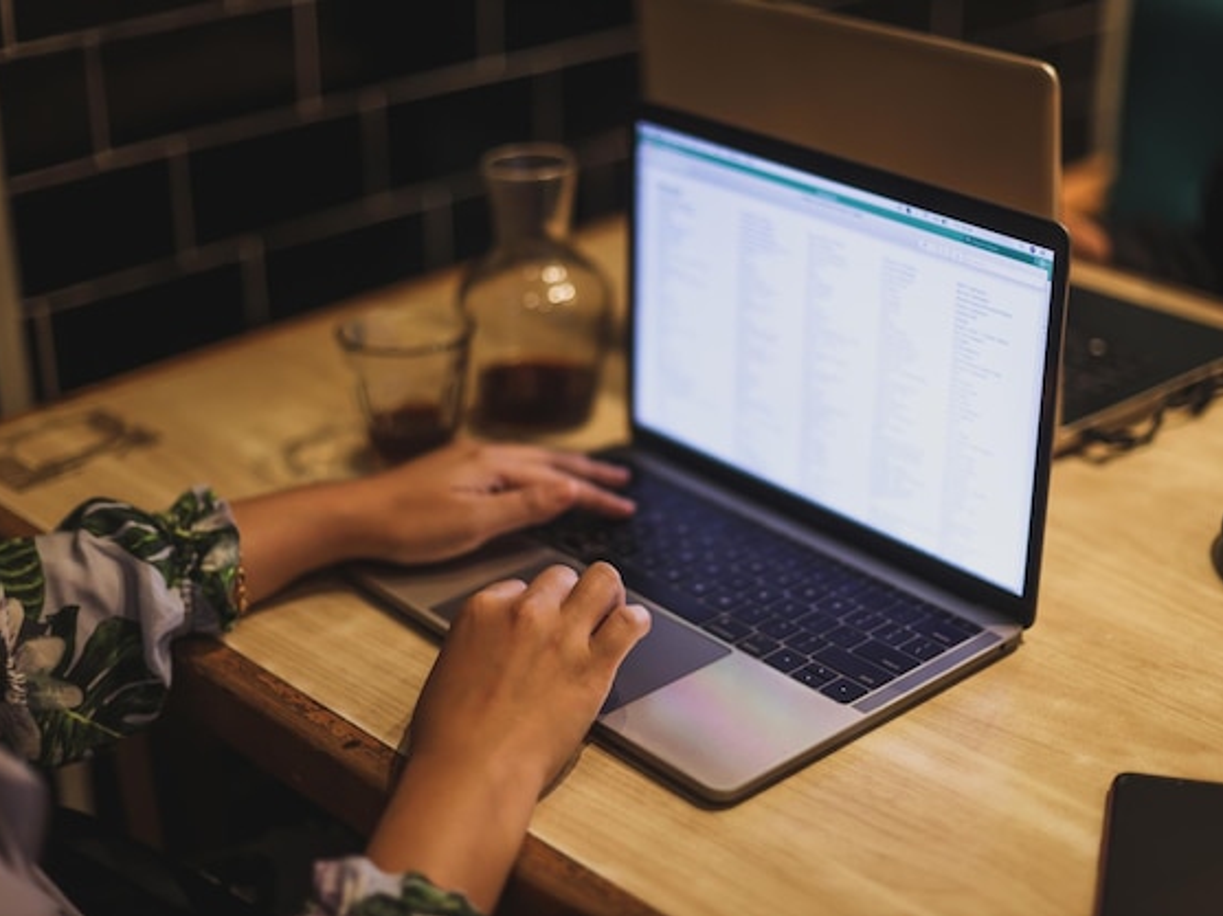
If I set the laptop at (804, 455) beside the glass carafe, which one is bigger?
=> laptop
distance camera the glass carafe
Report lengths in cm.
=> 146
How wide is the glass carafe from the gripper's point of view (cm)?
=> 8
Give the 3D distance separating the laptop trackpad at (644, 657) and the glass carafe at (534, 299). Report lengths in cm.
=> 31
